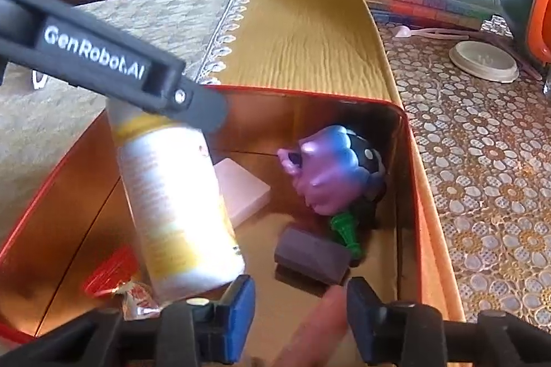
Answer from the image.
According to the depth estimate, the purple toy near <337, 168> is 20.9 centimetres from the camera.
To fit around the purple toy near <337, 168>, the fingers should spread 4.9 centimetres.
